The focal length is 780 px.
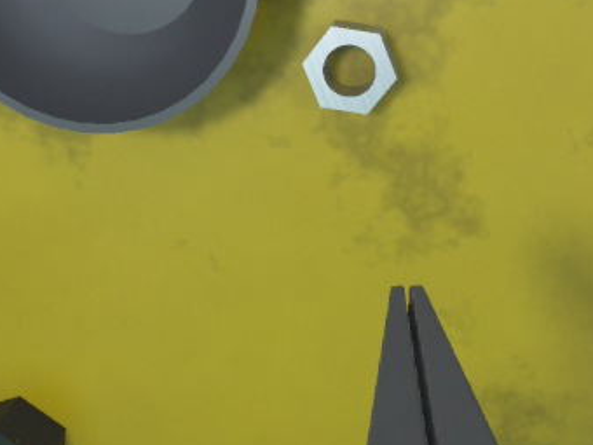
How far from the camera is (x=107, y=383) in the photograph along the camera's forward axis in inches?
12.37

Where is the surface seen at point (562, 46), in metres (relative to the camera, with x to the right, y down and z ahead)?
(0.084, -0.055, 0.236)

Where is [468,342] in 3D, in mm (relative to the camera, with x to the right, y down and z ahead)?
(62, 43, 284)

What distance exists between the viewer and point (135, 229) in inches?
11.22

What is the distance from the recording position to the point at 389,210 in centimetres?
26.7

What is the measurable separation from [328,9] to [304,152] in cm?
4.9

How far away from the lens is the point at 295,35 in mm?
248

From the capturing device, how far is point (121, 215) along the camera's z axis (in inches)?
11.17

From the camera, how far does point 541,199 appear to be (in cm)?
25.7

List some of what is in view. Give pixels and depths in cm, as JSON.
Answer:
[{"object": "nut", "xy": [346, 93], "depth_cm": 24.3}]

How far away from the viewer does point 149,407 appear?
31.6 centimetres

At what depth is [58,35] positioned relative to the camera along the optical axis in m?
0.250
